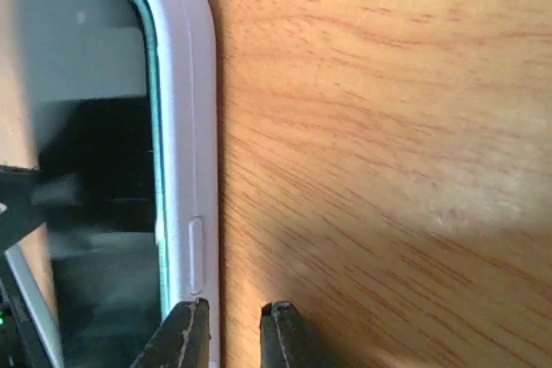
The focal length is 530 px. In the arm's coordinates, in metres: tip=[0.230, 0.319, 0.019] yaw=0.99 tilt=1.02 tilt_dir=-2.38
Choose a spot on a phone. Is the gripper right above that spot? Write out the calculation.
Phone: pixel (118, 50)
Going straight down, the gripper lands at: (234, 328)
Gap right in the picture ≈ -0.029 m
Gap up in the picture ≈ 0.049 m
Picture right, in the arm's axes = (cos(yaw), sin(yaw)) = (cos(0.99), sin(0.99)) = (0.549, 0.836)
Picture up, in the arm's axes = (-sin(yaw), cos(yaw)) = (-0.836, 0.549)
Move = gap right · picture right + gap up · picture up = -0.029 · (0.549, 0.836) + 0.049 · (-0.836, 0.549) = (-0.057, 0.003) m
Goal = tip + move = (0.230, 0.319) + (-0.057, 0.003) = (0.173, 0.322) m
Distance to move = √((-0.057)² + 0.003²) = 0.057 m
Lined up (within 0.02 m)? 0.057 ≥ 0.02, so no
